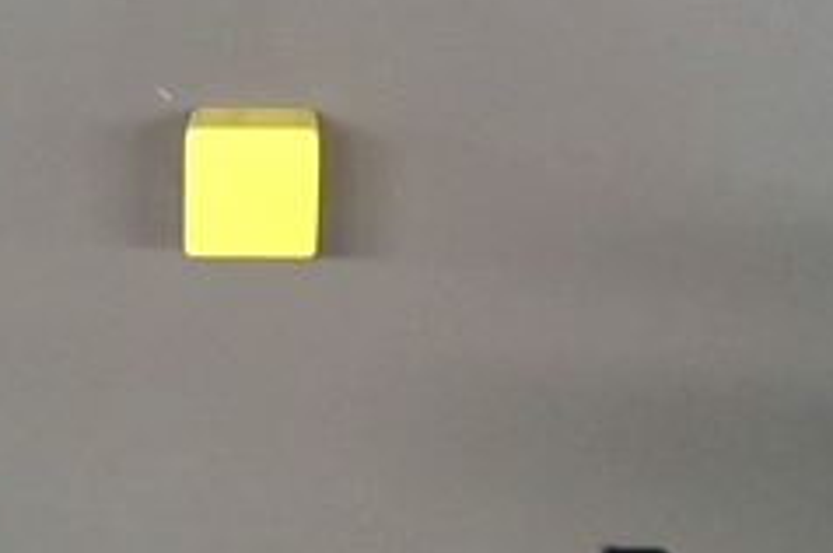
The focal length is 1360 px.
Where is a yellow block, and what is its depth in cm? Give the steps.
Pixel: (250, 155)
Endpoints: (252, 110), (252, 257)
Size in pixels = 257 - 110 = 147 px
Actual size ≈ 5.6 cm
Depth = focal length × actual size / size in pixels = 1360 × 5.6 / 147 = 51.8 cm
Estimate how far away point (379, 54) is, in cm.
54.7
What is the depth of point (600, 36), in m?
0.54
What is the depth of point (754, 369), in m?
0.56
